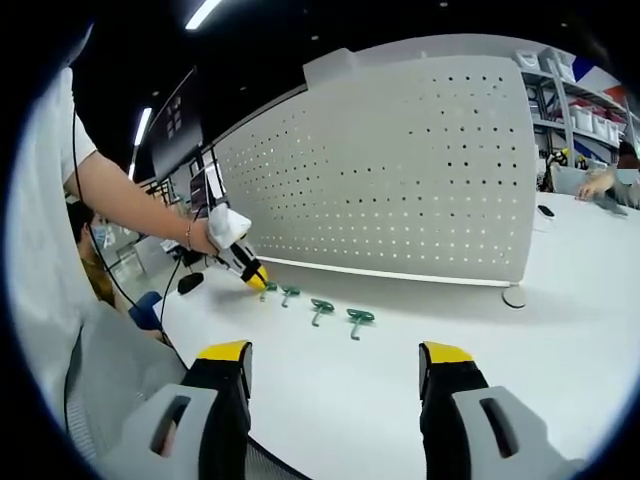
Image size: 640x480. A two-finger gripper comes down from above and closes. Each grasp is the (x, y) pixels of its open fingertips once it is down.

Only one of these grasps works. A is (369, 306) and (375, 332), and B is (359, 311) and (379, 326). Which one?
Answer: A

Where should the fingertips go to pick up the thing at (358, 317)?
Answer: [[348, 334], [371, 310]]

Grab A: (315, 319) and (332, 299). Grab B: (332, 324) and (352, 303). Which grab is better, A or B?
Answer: A

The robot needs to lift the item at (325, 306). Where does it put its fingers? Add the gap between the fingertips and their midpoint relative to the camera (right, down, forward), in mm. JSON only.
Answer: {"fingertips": [[314, 318], [330, 300]], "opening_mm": 50, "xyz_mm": [-15, 107, 350]}

